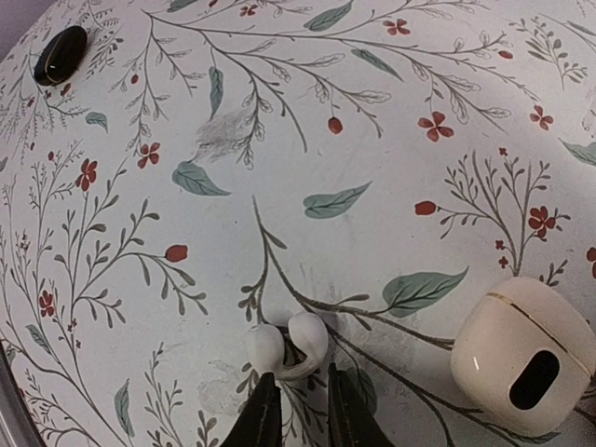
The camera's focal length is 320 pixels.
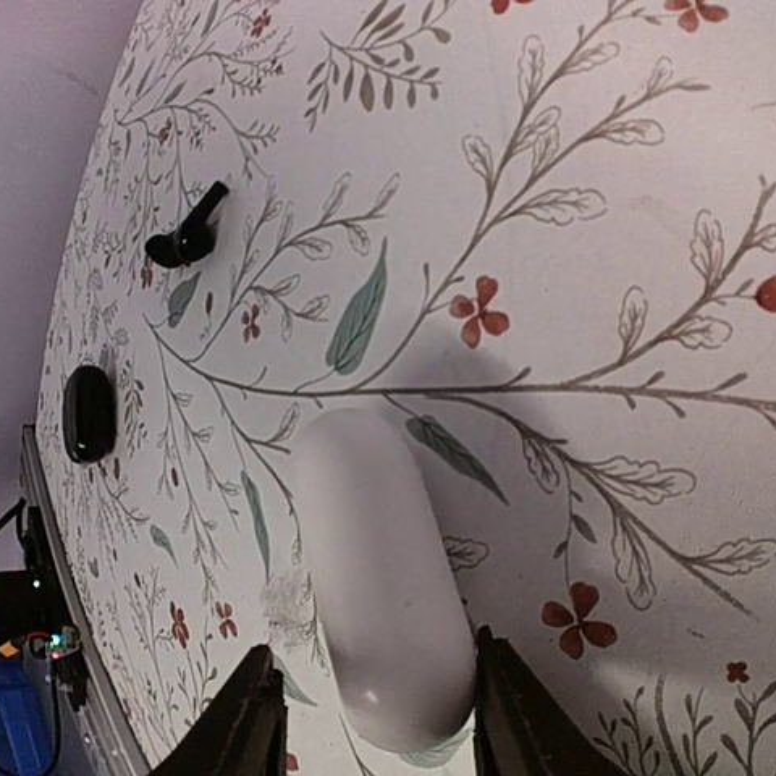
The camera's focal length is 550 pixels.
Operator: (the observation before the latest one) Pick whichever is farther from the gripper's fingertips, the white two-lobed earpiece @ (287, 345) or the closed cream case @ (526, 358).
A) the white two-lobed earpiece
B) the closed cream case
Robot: B
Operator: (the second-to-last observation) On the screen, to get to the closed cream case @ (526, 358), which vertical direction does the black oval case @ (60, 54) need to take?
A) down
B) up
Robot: A
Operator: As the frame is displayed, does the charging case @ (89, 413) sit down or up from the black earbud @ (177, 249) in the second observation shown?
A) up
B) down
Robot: B
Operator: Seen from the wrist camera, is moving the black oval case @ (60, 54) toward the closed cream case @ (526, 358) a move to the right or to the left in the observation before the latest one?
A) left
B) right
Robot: B
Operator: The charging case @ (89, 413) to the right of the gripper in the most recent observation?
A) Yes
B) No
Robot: B
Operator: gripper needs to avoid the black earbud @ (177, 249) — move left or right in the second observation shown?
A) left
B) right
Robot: B
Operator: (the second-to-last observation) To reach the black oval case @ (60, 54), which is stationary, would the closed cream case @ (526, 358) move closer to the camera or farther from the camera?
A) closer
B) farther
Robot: B
